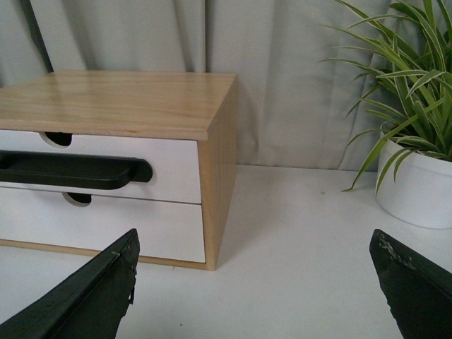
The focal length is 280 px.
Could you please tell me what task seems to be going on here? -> The gripper seems to be getting ready to interact with something on the white surface, possibly the small set of drawers, though the exact task isn't clear.
Are my finger tips less than 0.6 meters off from the spot at (71, 171)? Reply YES or NO. -> YES.
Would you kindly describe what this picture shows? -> A small wood-and-white drawer unit with a black object across its front stands on a white surface beside a green leafy plant in a white pot, with a pale curtain behind and dark gripper fingers at the lower edges.
